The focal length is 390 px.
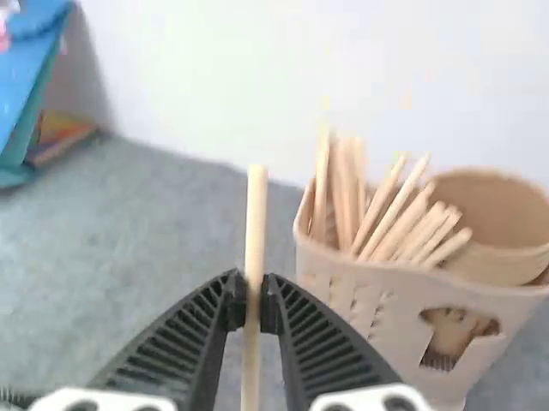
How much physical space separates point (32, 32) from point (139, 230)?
0.886 feet

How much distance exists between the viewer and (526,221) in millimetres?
235

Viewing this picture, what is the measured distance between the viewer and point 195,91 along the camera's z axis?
49.1 cm

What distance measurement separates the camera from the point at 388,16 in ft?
1.152

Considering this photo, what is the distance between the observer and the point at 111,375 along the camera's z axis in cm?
7.9

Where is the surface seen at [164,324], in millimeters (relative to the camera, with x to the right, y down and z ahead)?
(-29, 29, 95)

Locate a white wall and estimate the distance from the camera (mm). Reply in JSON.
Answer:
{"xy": [343, 60], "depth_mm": 392}

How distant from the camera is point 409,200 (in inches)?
9.58

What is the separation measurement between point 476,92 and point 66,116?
59.0 centimetres

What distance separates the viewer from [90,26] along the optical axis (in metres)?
0.488

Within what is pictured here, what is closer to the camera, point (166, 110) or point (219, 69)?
point (219, 69)

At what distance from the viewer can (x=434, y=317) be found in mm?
247

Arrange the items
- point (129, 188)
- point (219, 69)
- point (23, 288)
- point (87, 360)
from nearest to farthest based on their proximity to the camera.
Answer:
point (87, 360)
point (23, 288)
point (219, 69)
point (129, 188)

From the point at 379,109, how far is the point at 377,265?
23.9 cm

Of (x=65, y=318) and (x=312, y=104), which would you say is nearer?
(x=65, y=318)

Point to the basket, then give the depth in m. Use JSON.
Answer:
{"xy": [390, 295], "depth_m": 0.236}

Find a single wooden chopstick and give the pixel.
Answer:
[255,214]

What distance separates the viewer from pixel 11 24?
45.5cm

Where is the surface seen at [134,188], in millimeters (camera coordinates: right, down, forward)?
(-194, -23, 508)

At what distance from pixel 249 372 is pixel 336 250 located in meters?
0.149
